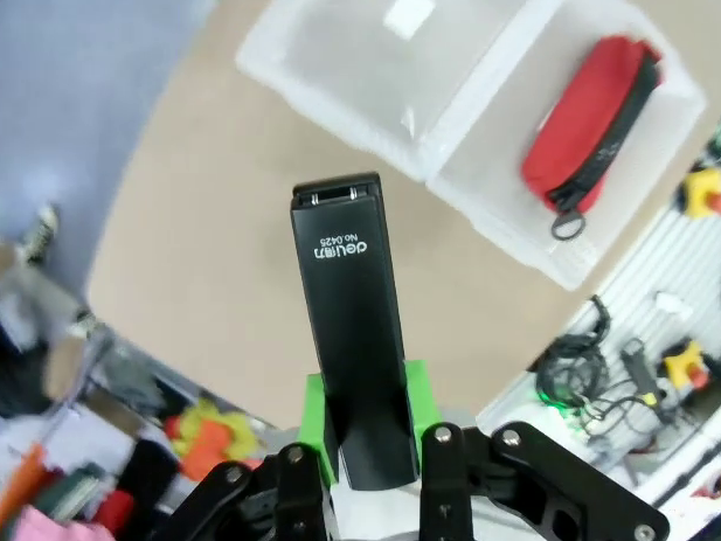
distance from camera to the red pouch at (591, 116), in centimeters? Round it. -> approx. 36 centimeters
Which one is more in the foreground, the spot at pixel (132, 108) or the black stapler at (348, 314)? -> the black stapler at (348, 314)
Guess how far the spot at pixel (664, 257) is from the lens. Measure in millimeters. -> approx. 633 millimeters
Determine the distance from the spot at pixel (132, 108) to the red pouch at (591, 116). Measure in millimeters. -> approx. 1384 millimeters
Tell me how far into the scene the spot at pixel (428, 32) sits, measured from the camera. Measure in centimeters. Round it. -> approx. 40 centimeters
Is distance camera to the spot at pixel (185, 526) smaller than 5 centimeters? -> no
